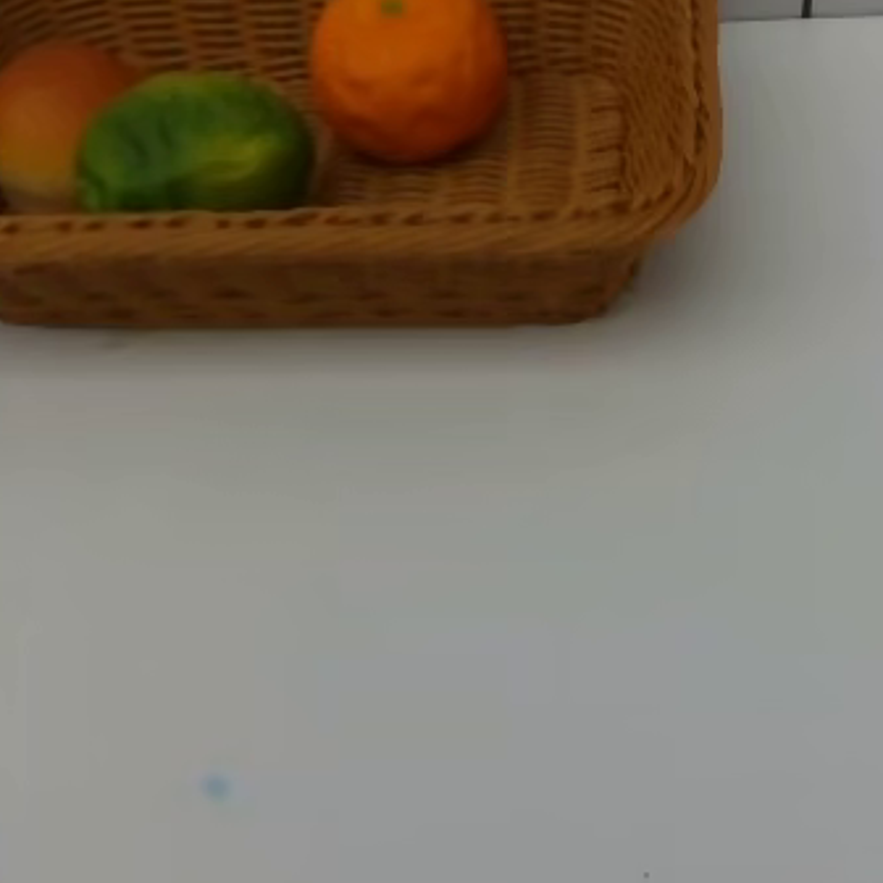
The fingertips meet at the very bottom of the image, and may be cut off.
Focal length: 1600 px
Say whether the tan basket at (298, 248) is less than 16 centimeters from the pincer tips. No
